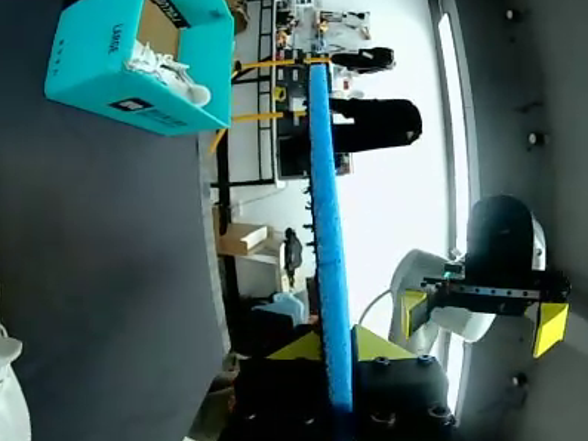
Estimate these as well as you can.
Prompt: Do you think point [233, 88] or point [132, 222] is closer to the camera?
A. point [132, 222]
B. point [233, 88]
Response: A

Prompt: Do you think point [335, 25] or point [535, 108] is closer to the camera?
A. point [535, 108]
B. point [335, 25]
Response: A

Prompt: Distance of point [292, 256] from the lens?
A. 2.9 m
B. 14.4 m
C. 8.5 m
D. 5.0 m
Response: A

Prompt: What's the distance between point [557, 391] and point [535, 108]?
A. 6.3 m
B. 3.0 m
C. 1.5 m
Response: B

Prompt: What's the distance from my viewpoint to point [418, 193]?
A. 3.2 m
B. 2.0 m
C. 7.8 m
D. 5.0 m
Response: A

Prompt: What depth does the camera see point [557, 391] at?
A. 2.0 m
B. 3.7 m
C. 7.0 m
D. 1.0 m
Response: A

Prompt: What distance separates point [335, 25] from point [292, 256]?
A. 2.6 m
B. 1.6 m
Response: A

